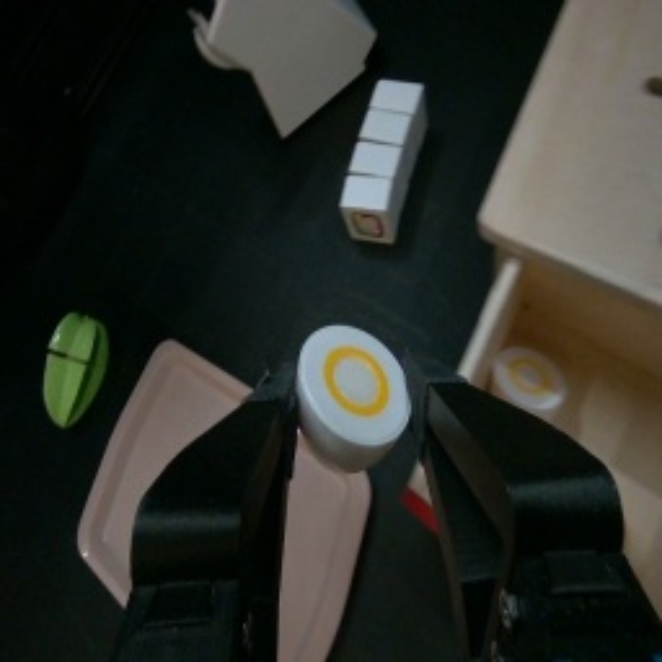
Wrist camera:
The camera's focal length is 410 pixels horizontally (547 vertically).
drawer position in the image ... (593,415)
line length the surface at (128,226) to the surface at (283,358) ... 223 millimeters
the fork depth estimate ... Not in this picture
